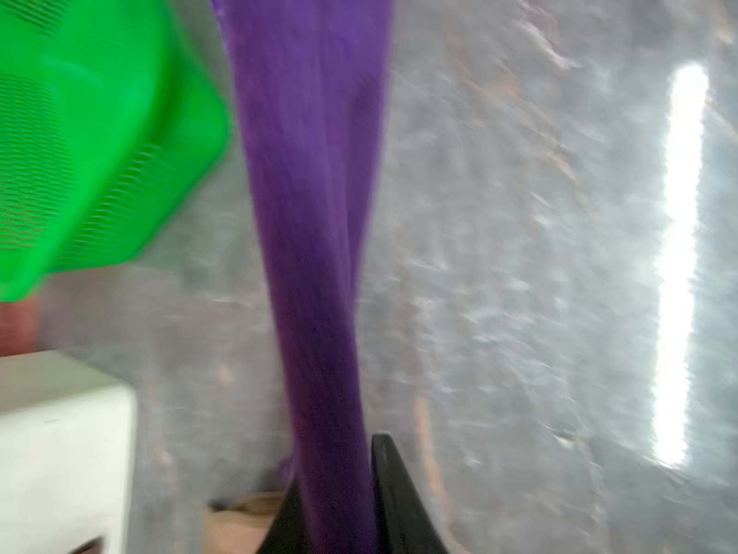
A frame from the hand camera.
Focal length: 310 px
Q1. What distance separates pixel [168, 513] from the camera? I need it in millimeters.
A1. 284mm

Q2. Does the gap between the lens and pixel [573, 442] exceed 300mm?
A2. No

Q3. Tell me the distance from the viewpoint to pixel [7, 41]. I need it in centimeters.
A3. 34.1cm

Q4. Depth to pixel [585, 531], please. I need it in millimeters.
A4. 169mm

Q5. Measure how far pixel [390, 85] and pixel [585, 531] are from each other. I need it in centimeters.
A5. 27.0cm

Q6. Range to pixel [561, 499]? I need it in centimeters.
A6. 17.3cm

